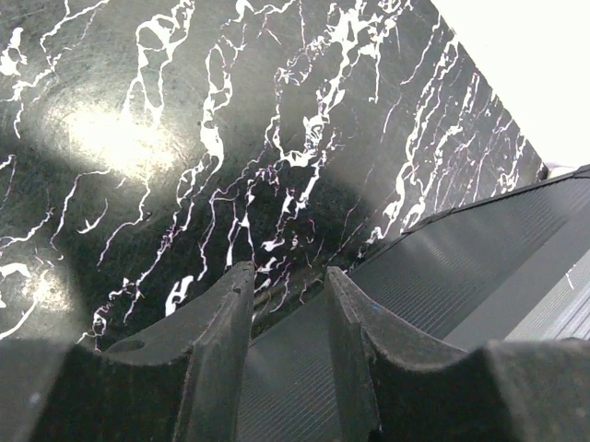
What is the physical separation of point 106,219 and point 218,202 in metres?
0.081

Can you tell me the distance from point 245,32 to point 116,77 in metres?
0.099

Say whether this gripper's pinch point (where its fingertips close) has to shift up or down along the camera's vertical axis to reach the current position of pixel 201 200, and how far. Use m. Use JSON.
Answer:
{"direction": "up", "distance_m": 0.035}

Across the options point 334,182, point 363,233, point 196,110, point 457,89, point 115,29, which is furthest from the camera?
point 457,89

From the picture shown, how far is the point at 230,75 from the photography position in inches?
11.50

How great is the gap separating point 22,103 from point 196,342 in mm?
221

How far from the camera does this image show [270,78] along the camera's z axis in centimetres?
31.2

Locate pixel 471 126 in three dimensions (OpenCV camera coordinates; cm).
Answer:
(21.4, -11.4, 48.2)

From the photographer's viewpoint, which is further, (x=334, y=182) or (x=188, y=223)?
(x=334, y=182)

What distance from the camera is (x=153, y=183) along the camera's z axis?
0.909 feet

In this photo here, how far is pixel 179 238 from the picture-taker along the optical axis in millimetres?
297

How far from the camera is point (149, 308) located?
29.6 centimetres

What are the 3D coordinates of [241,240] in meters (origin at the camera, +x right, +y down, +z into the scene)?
(-0.044, 0.016, 0.329)

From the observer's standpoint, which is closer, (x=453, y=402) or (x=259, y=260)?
(x=453, y=402)

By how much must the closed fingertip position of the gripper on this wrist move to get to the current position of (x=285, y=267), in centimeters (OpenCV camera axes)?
(-0.6, 2.3, 21.4)

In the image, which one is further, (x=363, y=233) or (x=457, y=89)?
(x=457, y=89)

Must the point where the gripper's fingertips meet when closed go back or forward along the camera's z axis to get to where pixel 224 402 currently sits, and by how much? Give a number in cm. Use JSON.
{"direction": "back", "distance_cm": 5.9}

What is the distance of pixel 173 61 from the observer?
10.49 inches

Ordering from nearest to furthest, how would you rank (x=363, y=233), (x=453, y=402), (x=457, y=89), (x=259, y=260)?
1. (x=453, y=402)
2. (x=259, y=260)
3. (x=363, y=233)
4. (x=457, y=89)

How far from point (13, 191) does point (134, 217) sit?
71 millimetres

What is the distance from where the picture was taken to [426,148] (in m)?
0.441

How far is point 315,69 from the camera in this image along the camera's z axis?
33.4 cm

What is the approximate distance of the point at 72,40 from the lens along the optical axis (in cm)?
23.1

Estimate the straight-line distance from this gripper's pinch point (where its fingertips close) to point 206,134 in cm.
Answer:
17.5

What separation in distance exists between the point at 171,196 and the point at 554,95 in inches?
17.62

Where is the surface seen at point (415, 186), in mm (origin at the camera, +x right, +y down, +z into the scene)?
(134, -38, 445)

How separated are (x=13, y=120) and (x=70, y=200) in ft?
0.178
